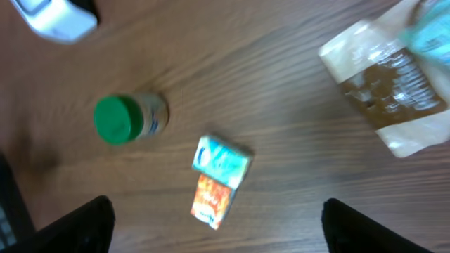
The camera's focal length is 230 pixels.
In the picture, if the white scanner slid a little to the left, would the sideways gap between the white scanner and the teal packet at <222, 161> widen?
yes

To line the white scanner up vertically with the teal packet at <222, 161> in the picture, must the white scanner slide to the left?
no

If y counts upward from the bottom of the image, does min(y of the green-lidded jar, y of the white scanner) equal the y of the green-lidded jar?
yes

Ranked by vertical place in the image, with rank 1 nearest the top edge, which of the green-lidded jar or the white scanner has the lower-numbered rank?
the white scanner

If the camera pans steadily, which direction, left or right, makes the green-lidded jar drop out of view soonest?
right

